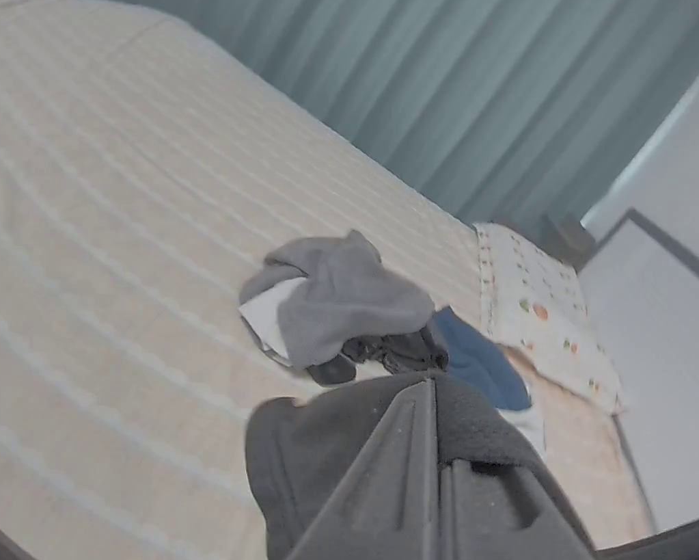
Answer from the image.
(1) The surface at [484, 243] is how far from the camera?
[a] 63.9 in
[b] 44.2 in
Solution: [b] 44.2 in
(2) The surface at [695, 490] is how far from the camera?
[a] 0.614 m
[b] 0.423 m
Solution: [b] 0.423 m
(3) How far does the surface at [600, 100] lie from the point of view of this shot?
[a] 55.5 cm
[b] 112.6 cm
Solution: [b] 112.6 cm
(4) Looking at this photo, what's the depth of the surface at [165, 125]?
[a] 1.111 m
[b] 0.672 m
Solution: [b] 0.672 m
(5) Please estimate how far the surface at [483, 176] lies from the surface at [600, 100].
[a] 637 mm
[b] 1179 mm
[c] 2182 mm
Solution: [a] 637 mm
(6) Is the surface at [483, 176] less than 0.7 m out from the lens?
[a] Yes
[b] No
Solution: [b] No
